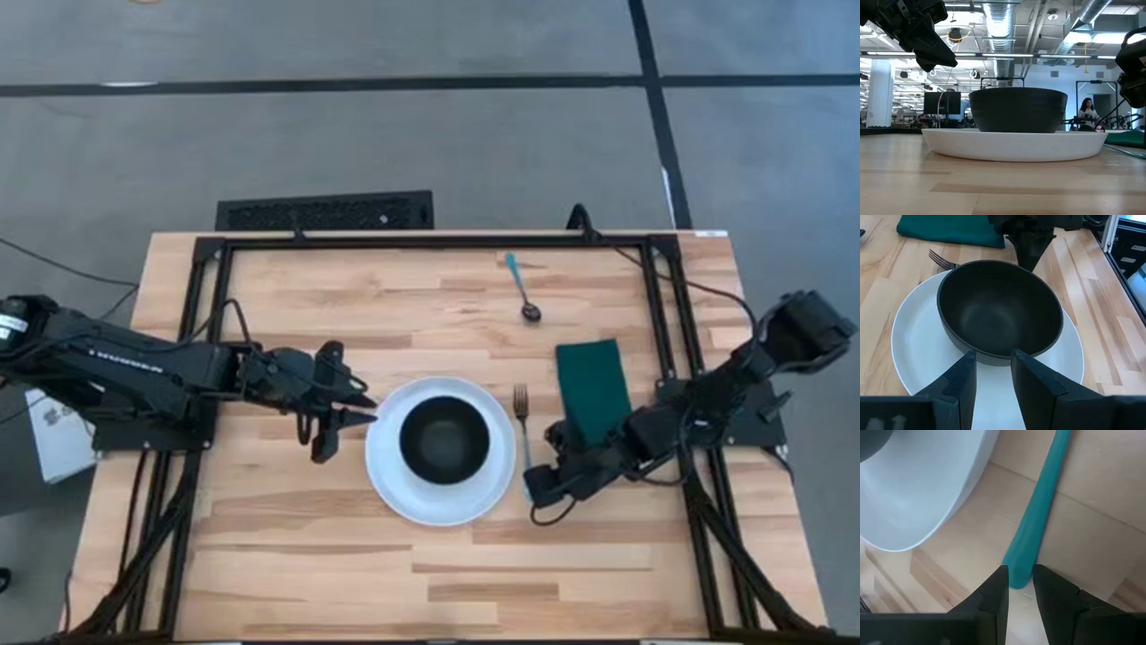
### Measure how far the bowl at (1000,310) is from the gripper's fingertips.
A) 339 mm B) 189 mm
B) 189 mm

